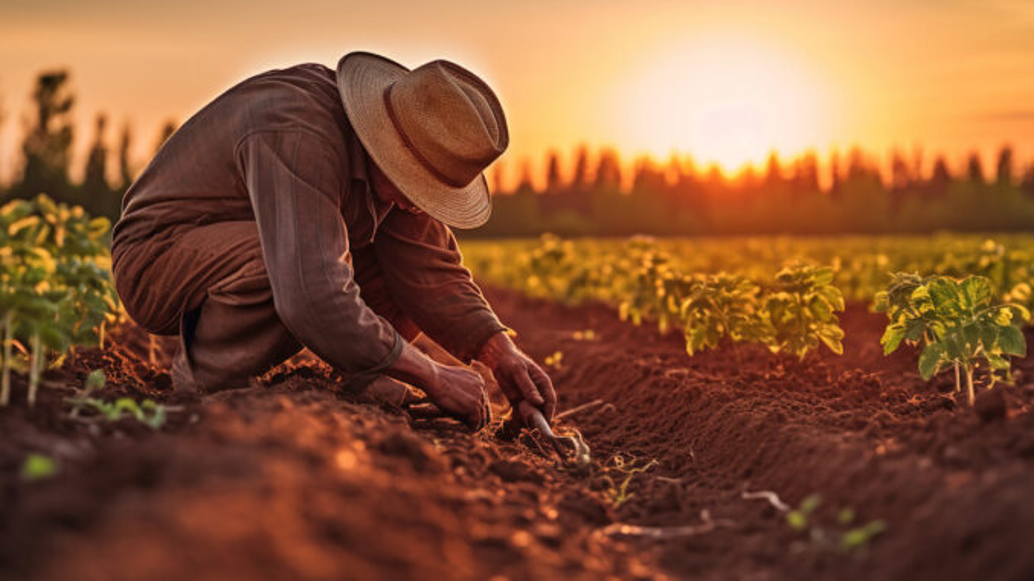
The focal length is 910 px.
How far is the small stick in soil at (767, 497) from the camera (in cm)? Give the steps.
Opposite edges: (742, 492), (790, 509)
Physical span ≈ 14.7 cm
Apparent span = √((790 - 742)² + (509 - 492)²) = 51 px
Depth = focal length · physical span / apparent span = 910 · 14.7 / 51 = 262.3 cm
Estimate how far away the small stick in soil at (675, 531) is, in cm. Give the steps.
Opposite edges: (600, 532), (734, 524)
Physical span ≈ 36.3 cm
Apparent span = √((734 - 600)² + (532 - 524)²) = 134 px
Depth = focal length · physical span / apparent span = 910 · 36.3 / 134 = 246.5 cm
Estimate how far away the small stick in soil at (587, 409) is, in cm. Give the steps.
Opposite edges: (556, 417), (609, 402)
Physical span ≈ 26.9 cm
Apparent span = √((609 - 556)² + (417 - 402)²) = 55 px
Depth = focal length · physical span / apparent span = 910 · 26.9 / 55 = 445.1 cm
